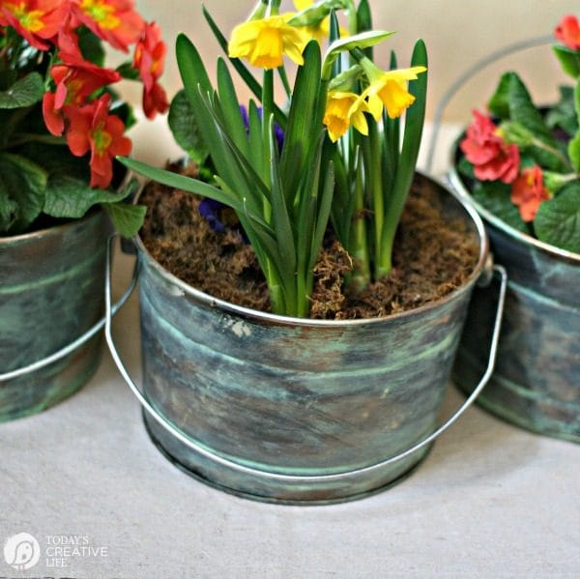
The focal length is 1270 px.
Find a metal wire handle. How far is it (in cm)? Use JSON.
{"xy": [267, 473], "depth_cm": 71.9}
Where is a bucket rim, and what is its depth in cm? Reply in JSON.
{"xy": [330, 324], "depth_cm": 66.5}
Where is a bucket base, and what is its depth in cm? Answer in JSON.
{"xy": [270, 498], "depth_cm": 74.7}
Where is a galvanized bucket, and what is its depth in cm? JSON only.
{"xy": [294, 386], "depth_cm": 68.8}
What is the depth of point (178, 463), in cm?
76.6
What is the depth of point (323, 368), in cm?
68.2
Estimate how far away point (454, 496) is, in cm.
76.2
